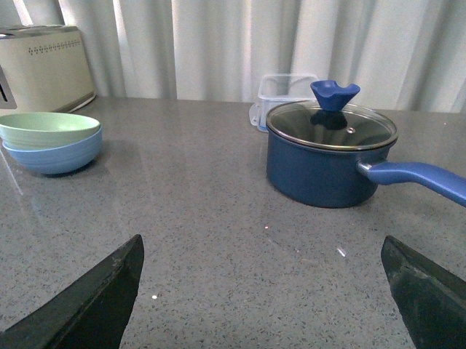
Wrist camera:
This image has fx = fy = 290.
To center on the blue bowl at 68,158, the arm must translate left.
Only counting the approach direction, the green bowl at 22,134 is forward of the fingertip plane by 11.3 inches.
The TCP must translate sideways to align with the green bowl at 22,134, by 11.5 inches left.
